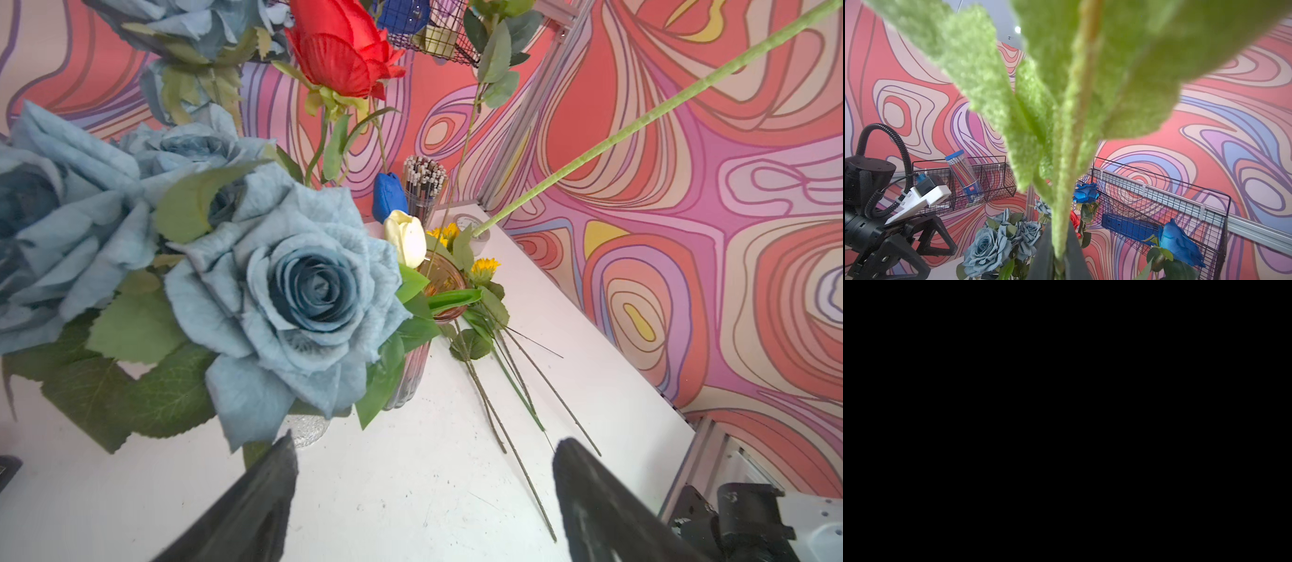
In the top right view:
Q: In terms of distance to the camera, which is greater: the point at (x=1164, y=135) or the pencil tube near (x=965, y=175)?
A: the pencil tube near (x=965, y=175)
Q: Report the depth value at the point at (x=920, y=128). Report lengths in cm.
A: 59.2 cm
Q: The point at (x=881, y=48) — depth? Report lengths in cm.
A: 50.8 cm
